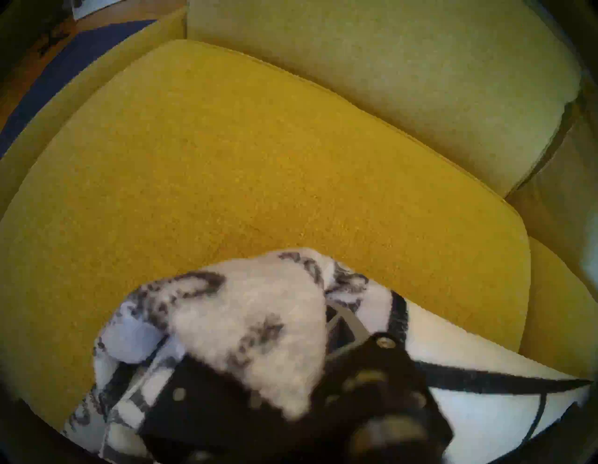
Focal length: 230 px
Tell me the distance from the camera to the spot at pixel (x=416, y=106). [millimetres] 267 millimeters
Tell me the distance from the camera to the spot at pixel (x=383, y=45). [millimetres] 237 millimeters
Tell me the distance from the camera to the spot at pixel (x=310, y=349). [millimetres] 72 millimeters
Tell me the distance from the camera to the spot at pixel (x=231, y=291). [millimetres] 85 millimeters
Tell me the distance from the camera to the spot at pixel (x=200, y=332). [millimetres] 73 millimeters
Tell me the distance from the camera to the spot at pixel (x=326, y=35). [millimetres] 249 millimeters
